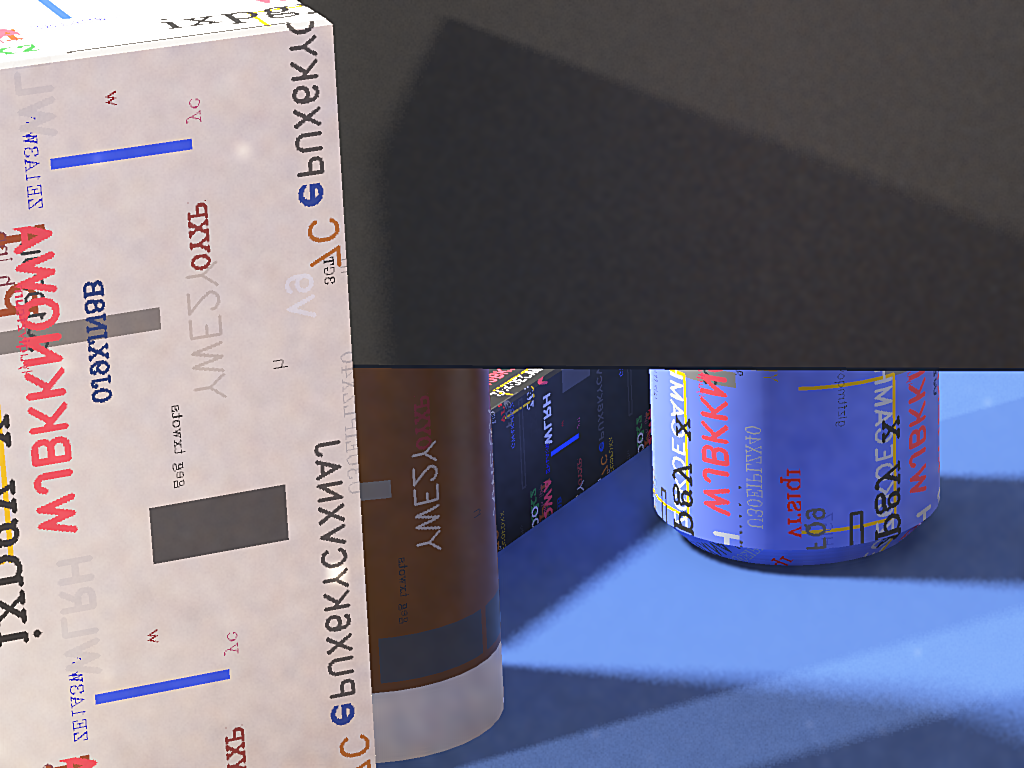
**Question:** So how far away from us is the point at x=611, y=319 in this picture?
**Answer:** Roughly 69.4 centimetres.

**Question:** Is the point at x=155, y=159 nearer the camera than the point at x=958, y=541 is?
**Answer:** yes

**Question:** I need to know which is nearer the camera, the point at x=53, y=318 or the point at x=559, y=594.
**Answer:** That's the point at x=53, y=318.

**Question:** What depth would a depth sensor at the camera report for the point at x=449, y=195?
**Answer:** 69.1 centimetres, roughly.

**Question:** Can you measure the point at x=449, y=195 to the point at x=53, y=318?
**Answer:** 12.1 centimetres

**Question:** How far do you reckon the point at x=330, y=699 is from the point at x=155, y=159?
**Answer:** Looks like 9.4 centimetres.

